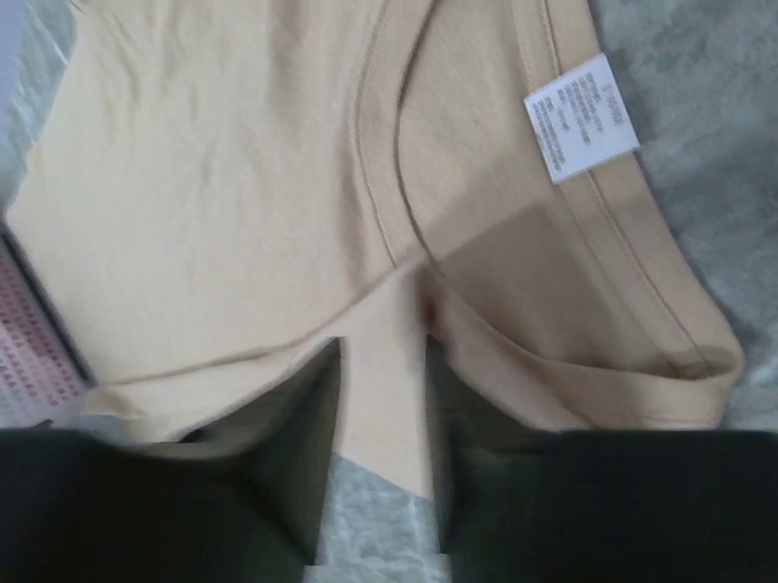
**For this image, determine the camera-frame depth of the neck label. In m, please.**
0.157 meters

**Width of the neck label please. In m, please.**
0.030 meters

